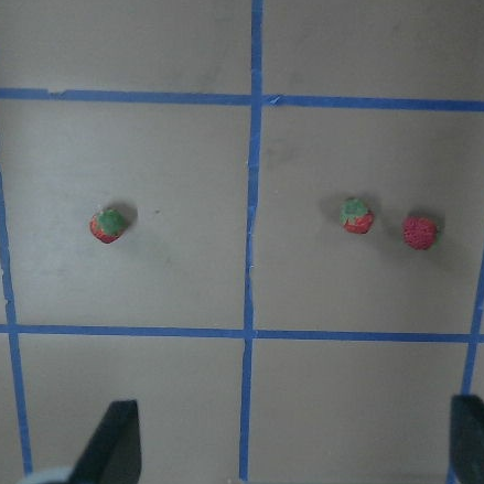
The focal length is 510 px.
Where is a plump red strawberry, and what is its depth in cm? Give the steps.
Position in the image: (419, 229)
Opposite edges: (404, 233), (437, 233)
Size in pixels = 437 - 404 = 33 px
Actual size ≈ 3.1 cm
Depth = focal length * actual size / size in pixels = 510 * 3.1 / 33 = 47.9 cm
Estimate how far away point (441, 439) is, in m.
0.572
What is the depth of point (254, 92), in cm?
47.0
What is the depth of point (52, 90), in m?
0.467
